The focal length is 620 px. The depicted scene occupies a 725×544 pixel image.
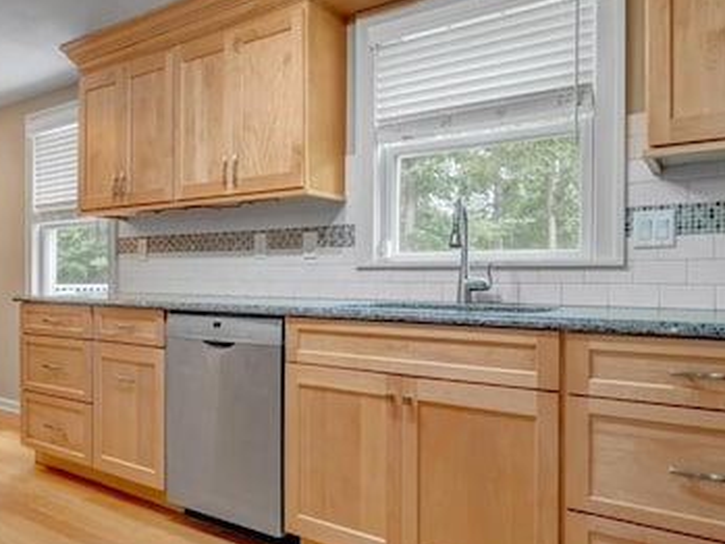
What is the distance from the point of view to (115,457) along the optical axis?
9.12ft

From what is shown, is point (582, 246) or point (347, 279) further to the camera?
point (347, 279)

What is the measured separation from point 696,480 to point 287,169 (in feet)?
5.91

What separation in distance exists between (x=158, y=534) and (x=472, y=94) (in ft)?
6.98

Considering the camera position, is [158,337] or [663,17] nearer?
[663,17]

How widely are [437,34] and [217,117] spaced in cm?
103

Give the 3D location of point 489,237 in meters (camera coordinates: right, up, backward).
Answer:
(0.49, 0.13, -2.47)

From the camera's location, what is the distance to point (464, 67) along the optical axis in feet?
8.17

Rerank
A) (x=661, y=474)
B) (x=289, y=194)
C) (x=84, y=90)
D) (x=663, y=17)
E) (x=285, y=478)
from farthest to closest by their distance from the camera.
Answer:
1. (x=84, y=90)
2. (x=289, y=194)
3. (x=285, y=478)
4. (x=663, y=17)
5. (x=661, y=474)

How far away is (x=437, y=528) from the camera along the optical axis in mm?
1876

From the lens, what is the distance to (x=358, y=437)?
2038 mm

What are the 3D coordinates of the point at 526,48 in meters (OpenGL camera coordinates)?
(0.60, 0.83, -2.36)

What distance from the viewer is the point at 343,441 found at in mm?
2070

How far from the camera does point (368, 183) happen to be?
271cm

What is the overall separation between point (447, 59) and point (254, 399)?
5.04 feet

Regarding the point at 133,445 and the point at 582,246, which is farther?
the point at 133,445

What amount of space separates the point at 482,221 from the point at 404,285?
41 cm

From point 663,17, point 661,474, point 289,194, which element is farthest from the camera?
point 289,194

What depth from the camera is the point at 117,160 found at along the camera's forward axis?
3212mm

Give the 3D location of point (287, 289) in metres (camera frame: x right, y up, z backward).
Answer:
(-0.36, -0.09, -2.97)

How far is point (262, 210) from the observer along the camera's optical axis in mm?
3065

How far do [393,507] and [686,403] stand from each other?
35.8 inches

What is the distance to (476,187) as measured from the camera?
252cm
